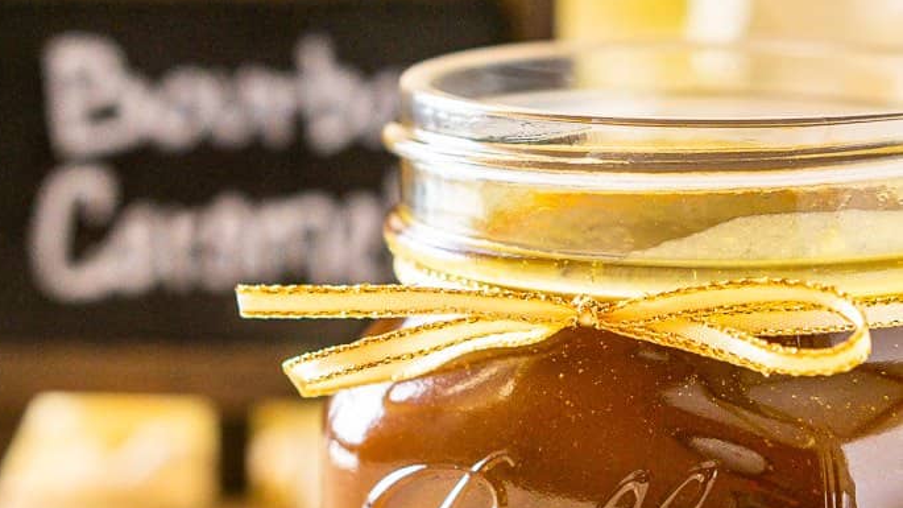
How far away does the chalkboard sign at (162, 148) sit from the point where this was shot? I need it in cm. A rough figure will do. Answer in JSON.
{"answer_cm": 53}

How far back from the lens is the gold ribbon at (550, 313)? I need it in cm. A rough figure will do. Answer in JSON.
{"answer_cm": 38}

How long is the ribbon tail at (405, 352)? I need it in cm. A rough figure will do. Answer in JSON.
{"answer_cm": 4}

Length of the gold ribbon at (550, 313) (longest side)? I need it in cm. A rough figure will do. Answer in JSON.
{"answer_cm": 8}

